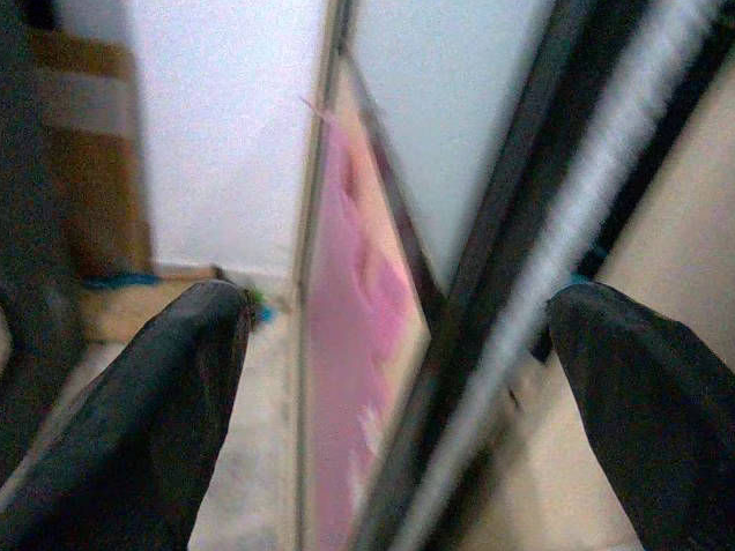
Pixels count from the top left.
Query: distance pixel (592, 374) and pixel (528, 146)
Measure in millimeters.
Result: about 91 millimeters
Query: Measure how far pixel (655, 32) and pixel (665, 393) are from each other. Measure in millimeters.
Result: about 97 millimeters
Query: What depth does the camera see pixel (706, 415) at, in millimeters?
Result: about 61 millimeters
Query: Is it pixel (528, 146) or pixel (592, 374) that's farther from the camera?
Result: pixel (528, 146)
Query: Pixel (655, 32) further away than pixel (513, 345)?
Result: no
Query: How far away does pixel (498, 336) sit from the point where this was shot, in millimeters?
Result: about 178 millimeters
